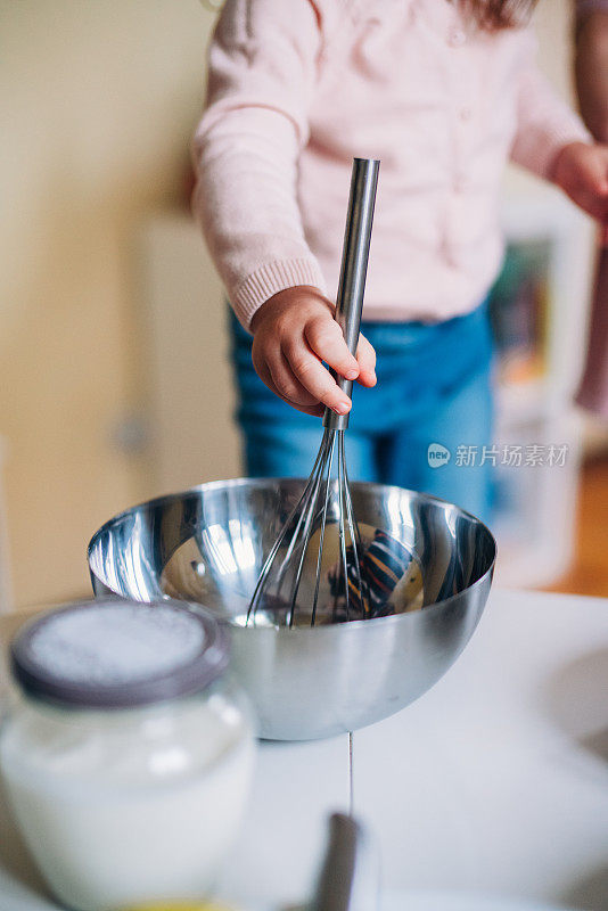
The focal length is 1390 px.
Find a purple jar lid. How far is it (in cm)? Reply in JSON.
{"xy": [120, 654], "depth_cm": 53.7}
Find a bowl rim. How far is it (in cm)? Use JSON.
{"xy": [302, 481], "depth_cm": 78.1}
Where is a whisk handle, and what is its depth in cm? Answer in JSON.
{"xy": [353, 268], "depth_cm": 68.8}
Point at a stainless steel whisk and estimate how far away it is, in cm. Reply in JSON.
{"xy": [329, 442], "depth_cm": 72.7}
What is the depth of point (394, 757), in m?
0.66
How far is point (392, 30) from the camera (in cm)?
83.9
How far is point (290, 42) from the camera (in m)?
0.81
